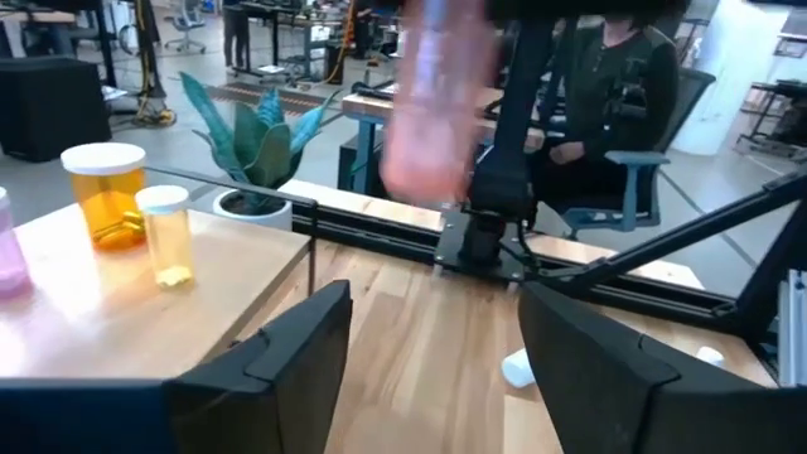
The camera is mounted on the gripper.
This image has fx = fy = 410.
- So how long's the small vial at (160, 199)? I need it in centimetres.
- about 6.5 centimetres
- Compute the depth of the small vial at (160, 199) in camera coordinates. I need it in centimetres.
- about 23.8 centimetres
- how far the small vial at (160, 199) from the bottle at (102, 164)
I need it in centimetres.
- about 6.4 centimetres
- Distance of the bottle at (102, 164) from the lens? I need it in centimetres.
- about 26.3 centimetres
